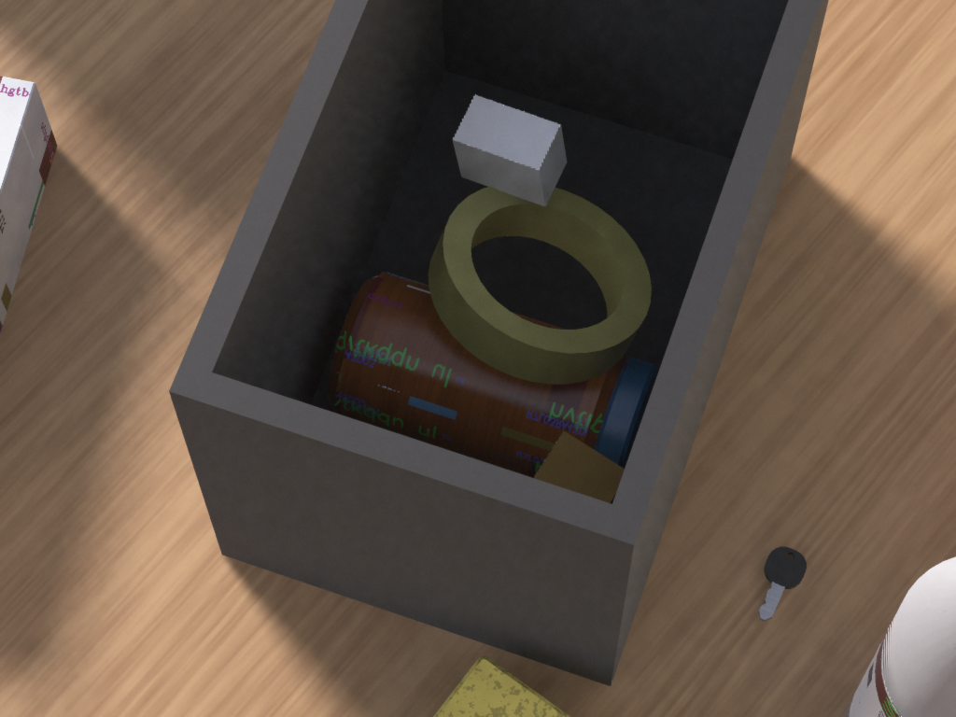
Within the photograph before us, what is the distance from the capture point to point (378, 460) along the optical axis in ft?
3.395

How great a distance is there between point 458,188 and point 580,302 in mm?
89

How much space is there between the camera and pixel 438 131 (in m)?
1.333

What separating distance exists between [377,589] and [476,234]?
0.175m

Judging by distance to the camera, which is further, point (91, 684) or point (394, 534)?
point (91, 684)

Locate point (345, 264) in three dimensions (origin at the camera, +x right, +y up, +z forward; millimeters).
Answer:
(-65, 46, 1252)

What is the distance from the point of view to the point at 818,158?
52.35 inches

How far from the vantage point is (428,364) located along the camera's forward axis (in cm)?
120.6

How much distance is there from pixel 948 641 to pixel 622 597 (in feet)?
0.490

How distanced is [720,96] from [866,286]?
4.93 inches

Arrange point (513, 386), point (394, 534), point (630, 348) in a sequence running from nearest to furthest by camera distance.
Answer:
1. point (394, 534)
2. point (513, 386)
3. point (630, 348)

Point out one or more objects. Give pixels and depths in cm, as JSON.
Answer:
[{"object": "block", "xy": [510, 150], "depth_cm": 118.5}]

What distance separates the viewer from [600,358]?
1.186 metres

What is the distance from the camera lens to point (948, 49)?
1.353m

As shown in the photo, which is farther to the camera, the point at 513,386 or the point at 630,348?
the point at 630,348

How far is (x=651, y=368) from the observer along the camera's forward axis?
3.994 feet

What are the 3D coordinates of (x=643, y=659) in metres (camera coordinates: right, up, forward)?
(0.080, -0.145, 1.230)

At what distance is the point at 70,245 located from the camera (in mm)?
1313
